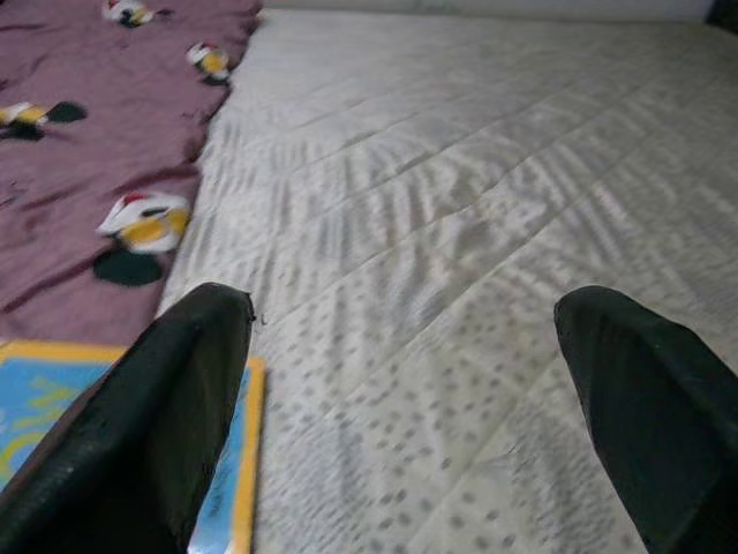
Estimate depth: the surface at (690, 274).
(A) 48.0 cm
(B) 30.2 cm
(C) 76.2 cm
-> A
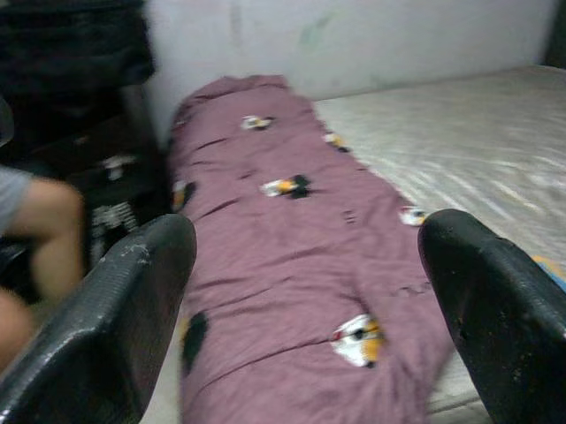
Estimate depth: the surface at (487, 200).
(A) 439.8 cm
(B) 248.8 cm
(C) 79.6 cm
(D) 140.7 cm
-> C
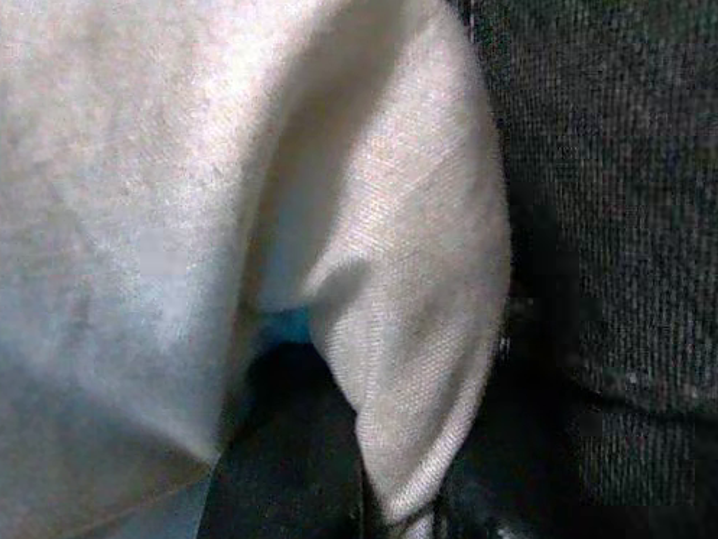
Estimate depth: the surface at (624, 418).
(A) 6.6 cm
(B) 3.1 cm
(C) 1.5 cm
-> A
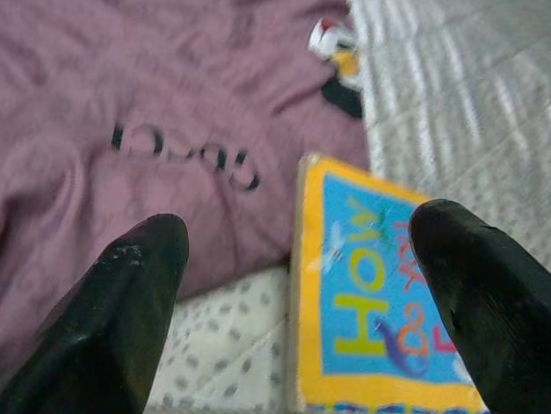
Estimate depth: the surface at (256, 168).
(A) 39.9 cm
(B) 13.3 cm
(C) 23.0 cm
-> C
